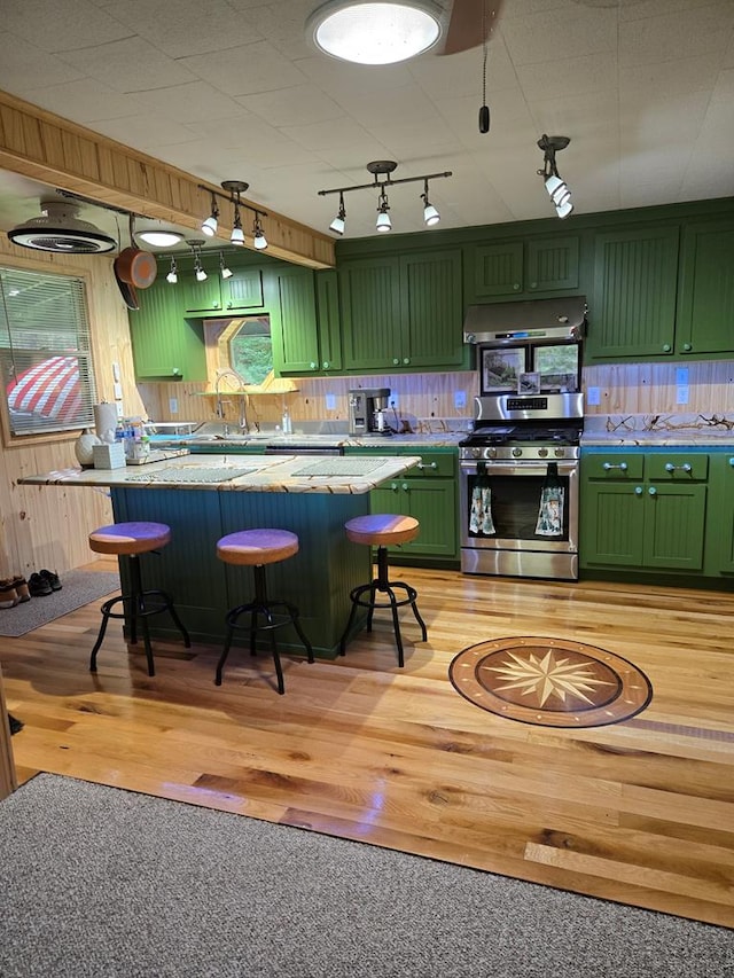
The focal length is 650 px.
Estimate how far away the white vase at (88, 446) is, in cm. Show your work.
Opposite edges: (90, 429), (81, 467)
Actual span ≈ 22.2 cm
Span in pixels = √((90 - 81)² + (467 - 429)²) = 39 px
Distance = focal length · actual span / span in pixels = 650 · 22.2 / 39 = 370.0 cm
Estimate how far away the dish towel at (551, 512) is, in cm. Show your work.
Opposite edges: (550, 487), (548, 537)
Actual span ≈ 33.9 cm
Span in pixels = √((550 - 548)² + (537 - 487)²) = 50 px
Distance = focal length · actual span / span in pixels = 650 · 33.9 / 50 = 440.7 cm
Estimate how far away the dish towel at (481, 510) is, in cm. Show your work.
Opposite edges: (482, 486), (482, 535)
Actual span ≈ 34.2 cm
Span in pixels = 535 - 486 = 49 px
Distance = focal length · actual span / span in pixels = 650 · 34.2 / 49 = 453.7 cm
